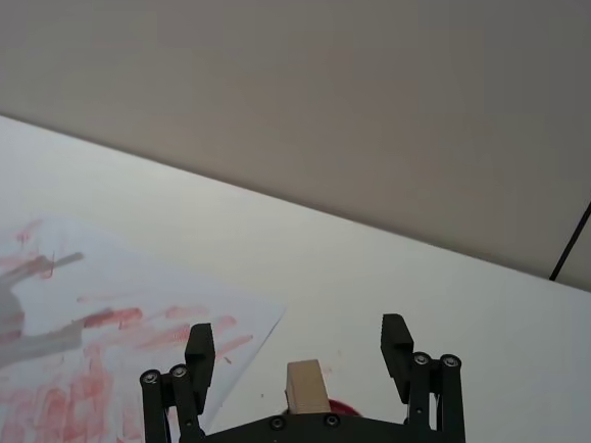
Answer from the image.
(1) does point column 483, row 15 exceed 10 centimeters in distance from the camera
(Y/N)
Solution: Y.
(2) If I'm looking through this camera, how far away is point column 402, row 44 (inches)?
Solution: About 12.6 inches from the camera.
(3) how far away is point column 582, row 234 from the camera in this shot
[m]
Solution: About 0.328 meters from the camera.
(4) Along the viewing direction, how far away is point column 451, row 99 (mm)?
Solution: Estimated at 323 millimeters.
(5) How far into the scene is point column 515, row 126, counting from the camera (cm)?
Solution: Its depth is about 31.1 centimeters.
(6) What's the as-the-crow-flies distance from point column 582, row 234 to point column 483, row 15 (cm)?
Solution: The distance is about 19.0 centimeters.
